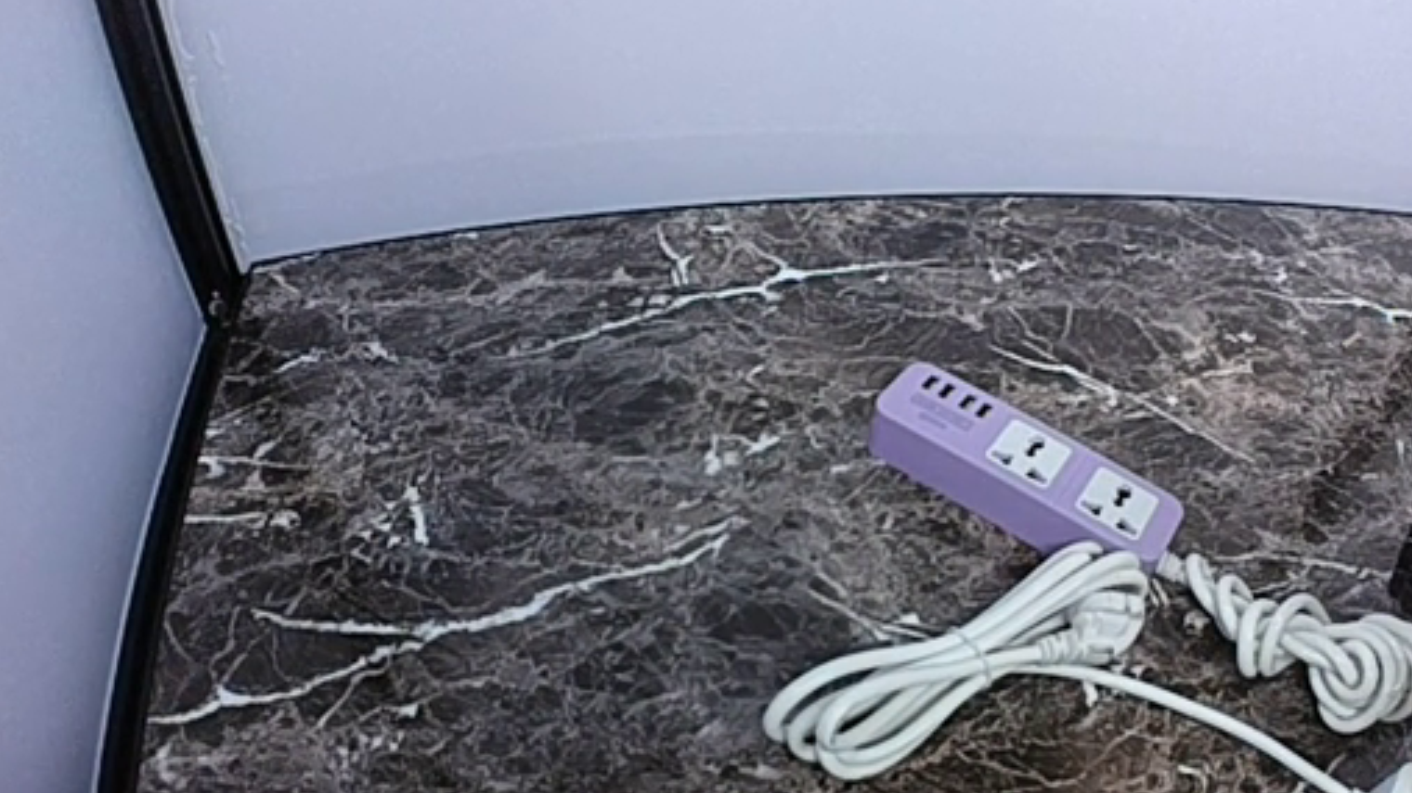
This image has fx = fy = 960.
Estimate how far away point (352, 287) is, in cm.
56.2
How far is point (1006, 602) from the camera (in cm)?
38.8
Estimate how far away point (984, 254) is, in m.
0.61
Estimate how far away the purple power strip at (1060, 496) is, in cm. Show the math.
Real size ≈ 15.6 cm
Endpoints: (880, 395), (1159, 552)
Size in pixels = √((1159 − 880)² + (552 − 395)²) = 320 px
Depth = focal length × real size / size in pixels = 960 × 15.6 / 320 = 46.8 cm
